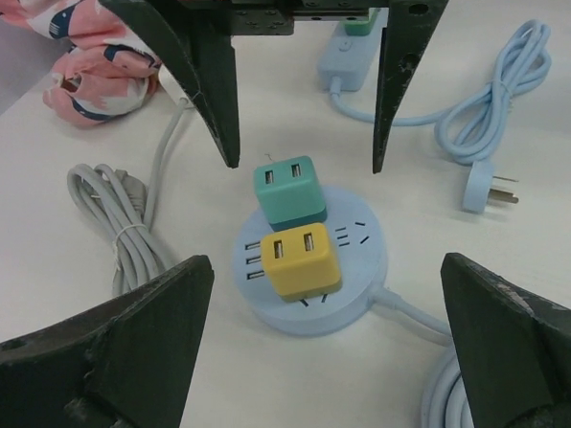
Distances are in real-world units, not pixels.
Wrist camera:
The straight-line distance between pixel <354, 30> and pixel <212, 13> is 0.24 meters.
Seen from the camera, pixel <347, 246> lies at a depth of 0.28 meters.
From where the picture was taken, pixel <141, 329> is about 0.10 meters away.
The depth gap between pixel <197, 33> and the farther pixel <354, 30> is 0.20 meters.
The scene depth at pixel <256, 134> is 0.41 meters.
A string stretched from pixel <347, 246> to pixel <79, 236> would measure 0.26 meters.
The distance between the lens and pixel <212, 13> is 0.21 meters.
